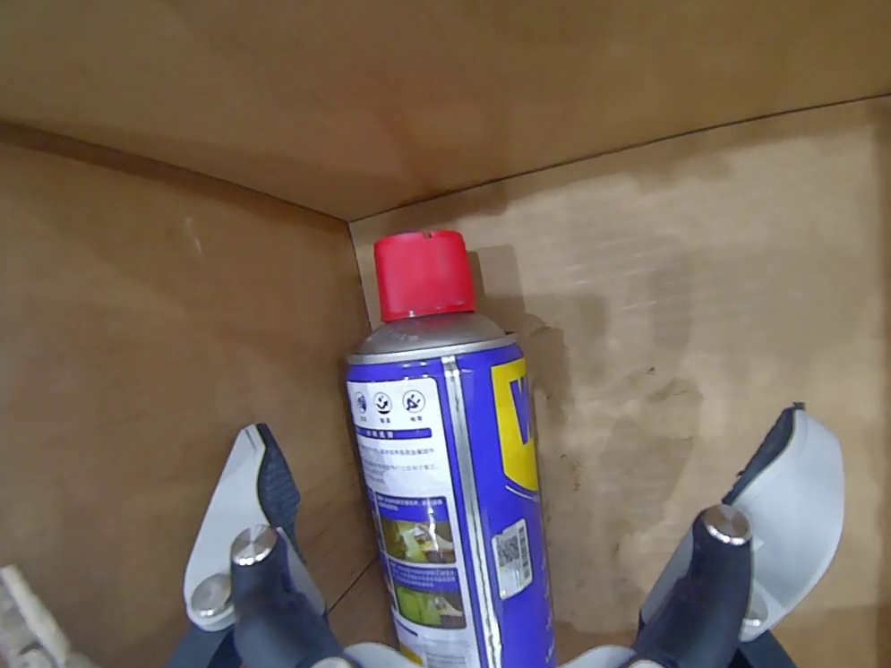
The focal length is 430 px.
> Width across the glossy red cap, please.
3.1 centimetres.
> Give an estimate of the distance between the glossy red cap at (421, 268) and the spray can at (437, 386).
4.1 centimetres.
